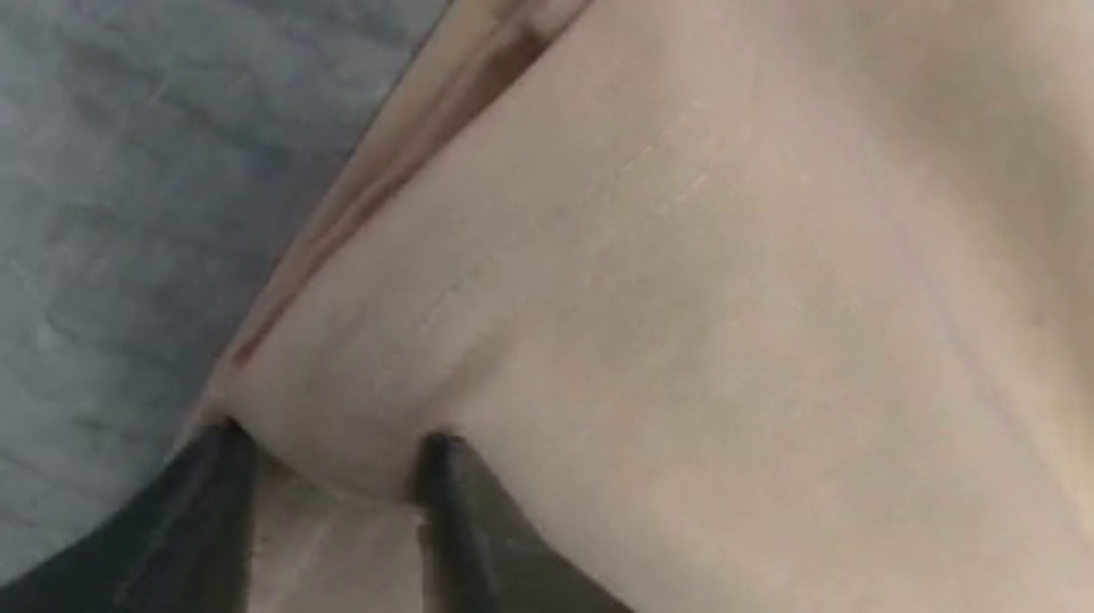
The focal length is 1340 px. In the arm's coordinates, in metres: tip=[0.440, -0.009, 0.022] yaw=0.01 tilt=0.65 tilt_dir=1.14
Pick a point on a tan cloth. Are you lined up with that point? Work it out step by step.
Tan cloth: pixel (782, 209)
Where the gripper would land if lowered straight down: (327, 449)
Offset right in the image: about 0.052 m
Offset up in the image: about 0.026 m
Image right, in the arm's axes = (cos(yaw), sin(yaw)) = (cos(0.01), sin(0.01)) = (1.000, 0.010)
Image up, in the arm's axes = (-sin(yaw), cos(yaw)) = (-0.010, 1.000)
Move = offset right * image right + offset up * image up = 0.052 * (1.000, 0.010) + 0.026 * (-0.010, 1.000) = (0.052, 0.027) m
New position = tip + move = (0.440, -0.009) + (0.052, 0.027) = (0.492, 0.018) m
Length of the move = sqrt(0.052^2 + 0.027^2) = 0.059 m
Lined up (within 0.02 m)? 0.059 >= 0.02, so no
